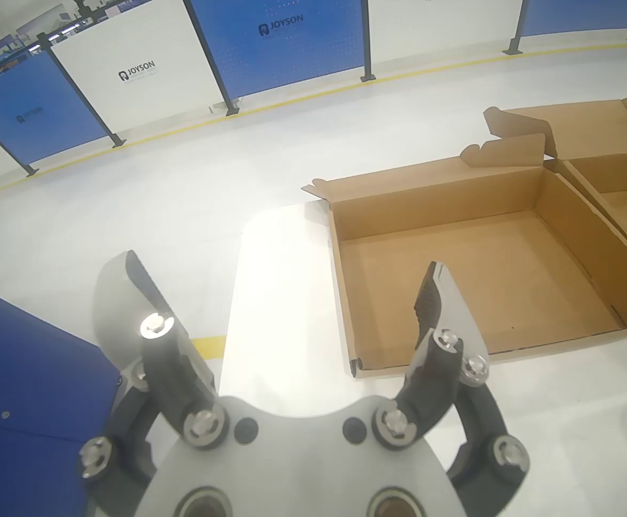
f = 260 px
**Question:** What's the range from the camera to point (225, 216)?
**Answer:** 173 centimetres

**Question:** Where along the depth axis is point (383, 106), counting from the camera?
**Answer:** 225 centimetres

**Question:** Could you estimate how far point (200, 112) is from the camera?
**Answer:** 305 centimetres

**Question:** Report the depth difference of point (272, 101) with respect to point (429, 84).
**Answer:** 49 centimetres

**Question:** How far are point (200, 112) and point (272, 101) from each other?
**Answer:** 96 centimetres

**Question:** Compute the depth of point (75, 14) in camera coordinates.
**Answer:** 212 centimetres

